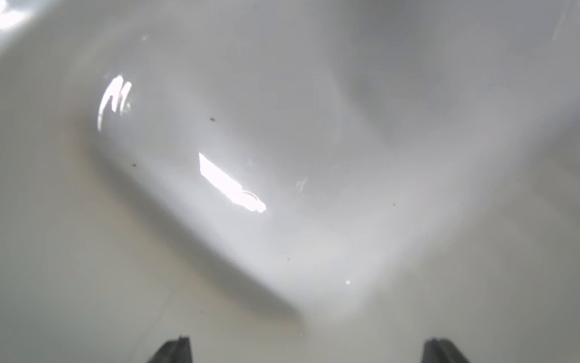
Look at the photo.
Input: Please report the distance between the lens and the point at <321, 267>. I need it in mm. Tell me briefly.
Output: That's 168 mm.
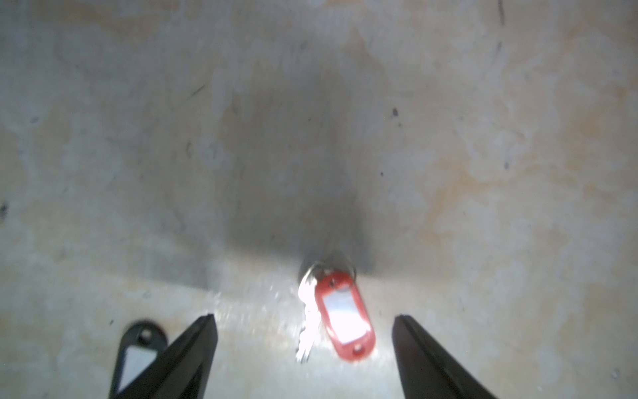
Input: Please report the distance between the lens and the point at <49, 218>. I need it in mm. Tell me briefly.
Output: That's 104 mm.
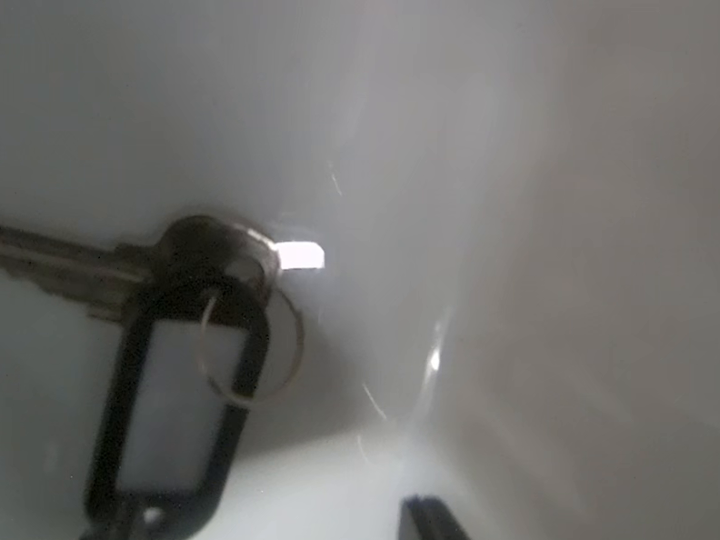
Input: Please report the distance between the lens and the point at <326, 237>. I need it in mm. Tell me briefly.
Output: That's 95 mm.
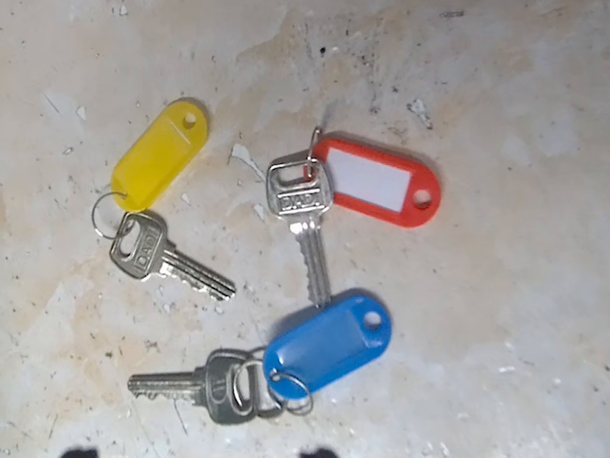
Input: Please report the distance between the lens and the point at <65, 296>. I need it in mm. Tell me briefly.
Output: That's 238 mm.
